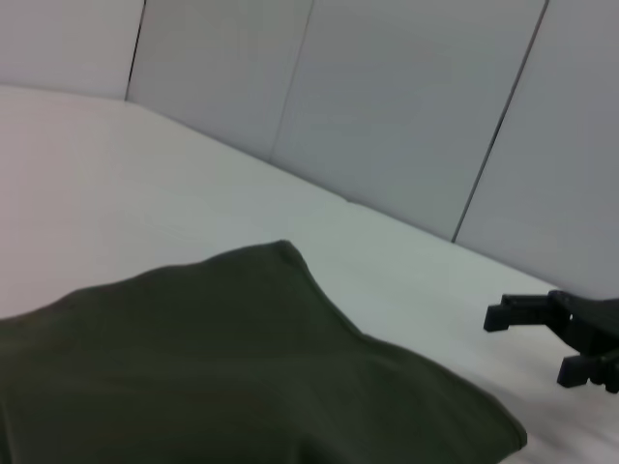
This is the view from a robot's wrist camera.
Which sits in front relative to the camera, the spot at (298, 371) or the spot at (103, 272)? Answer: spot at (298, 371)
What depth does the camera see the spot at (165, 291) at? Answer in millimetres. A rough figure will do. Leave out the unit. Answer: 453
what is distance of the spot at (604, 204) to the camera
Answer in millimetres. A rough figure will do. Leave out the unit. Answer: 789
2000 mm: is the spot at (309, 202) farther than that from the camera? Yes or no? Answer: no
